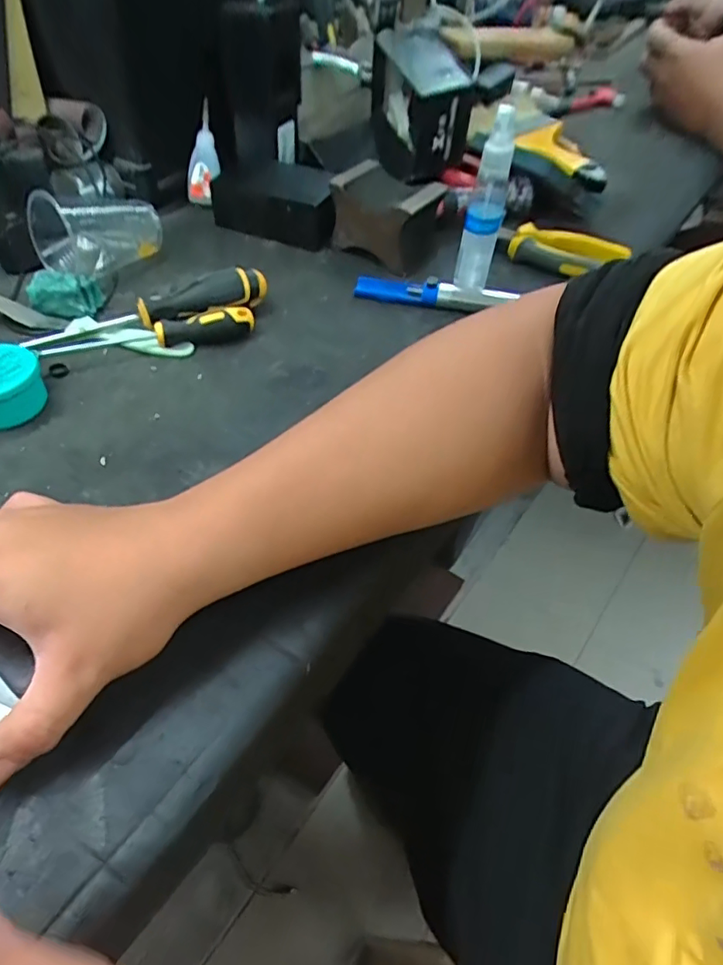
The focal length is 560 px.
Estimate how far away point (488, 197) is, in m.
0.445
